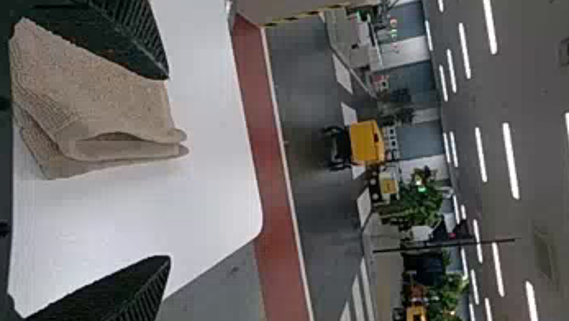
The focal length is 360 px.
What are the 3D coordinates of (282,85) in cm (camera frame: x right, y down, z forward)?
(-0.9, -75.2, 361.5)

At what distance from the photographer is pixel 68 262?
0.282m

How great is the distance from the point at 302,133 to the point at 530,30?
3082mm

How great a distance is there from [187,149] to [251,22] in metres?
2.761

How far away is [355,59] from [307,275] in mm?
6115

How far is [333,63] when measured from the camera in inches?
271.87

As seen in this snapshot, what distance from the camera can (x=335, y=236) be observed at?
15.548ft

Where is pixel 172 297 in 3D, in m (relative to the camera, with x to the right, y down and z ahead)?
(-0.491, 0.608, 1.603)

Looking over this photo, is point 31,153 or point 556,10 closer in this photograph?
point 31,153

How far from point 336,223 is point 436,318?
703.0 centimetres

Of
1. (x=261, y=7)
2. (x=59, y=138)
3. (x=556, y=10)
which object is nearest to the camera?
(x=59, y=138)

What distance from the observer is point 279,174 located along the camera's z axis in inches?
122.32

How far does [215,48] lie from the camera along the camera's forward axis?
0.550 meters

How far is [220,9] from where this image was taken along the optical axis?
1.927 ft

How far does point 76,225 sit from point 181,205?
13.1 centimetres

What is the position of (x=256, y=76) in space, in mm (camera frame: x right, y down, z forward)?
(-222, -692, 2955)

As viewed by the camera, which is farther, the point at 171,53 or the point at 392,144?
the point at 392,144

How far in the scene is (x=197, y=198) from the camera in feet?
1.463

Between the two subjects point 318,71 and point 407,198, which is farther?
point 407,198

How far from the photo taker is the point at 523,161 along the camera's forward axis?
5.132 meters

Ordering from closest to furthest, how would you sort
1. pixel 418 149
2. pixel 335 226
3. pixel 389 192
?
1. pixel 335 226
2. pixel 389 192
3. pixel 418 149

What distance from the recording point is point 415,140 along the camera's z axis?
1219.1 cm

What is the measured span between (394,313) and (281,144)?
23.539 ft
